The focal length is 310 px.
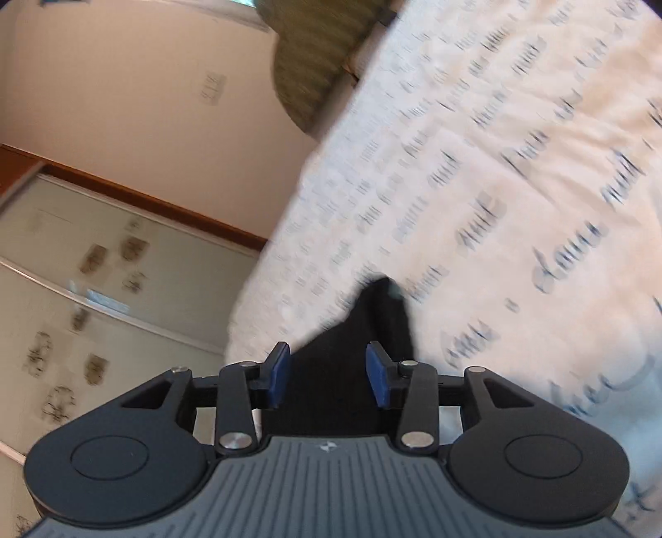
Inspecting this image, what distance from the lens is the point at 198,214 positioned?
68.32 inches

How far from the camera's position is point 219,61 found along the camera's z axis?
112.7cm

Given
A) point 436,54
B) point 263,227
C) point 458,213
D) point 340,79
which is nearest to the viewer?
point 458,213

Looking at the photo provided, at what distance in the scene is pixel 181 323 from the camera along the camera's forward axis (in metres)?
1.283

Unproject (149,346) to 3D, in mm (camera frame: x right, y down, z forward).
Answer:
(-750, 283, 1117)

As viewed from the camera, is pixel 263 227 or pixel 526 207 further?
pixel 263 227

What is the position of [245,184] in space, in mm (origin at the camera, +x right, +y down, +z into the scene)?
(-462, -520, 1615)

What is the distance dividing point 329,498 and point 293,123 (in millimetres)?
1558

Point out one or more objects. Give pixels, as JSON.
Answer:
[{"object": "pants", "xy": [372, 323]}]

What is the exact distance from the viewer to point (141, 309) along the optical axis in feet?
4.012

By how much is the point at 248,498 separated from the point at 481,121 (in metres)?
0.267

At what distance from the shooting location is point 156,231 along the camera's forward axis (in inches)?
61.87

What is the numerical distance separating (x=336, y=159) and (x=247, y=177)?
45.81 inches

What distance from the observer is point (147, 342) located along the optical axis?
3.690 feet

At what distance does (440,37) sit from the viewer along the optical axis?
0.991 ft

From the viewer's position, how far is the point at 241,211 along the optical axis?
68.42 inches

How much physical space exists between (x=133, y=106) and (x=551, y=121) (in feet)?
5.920
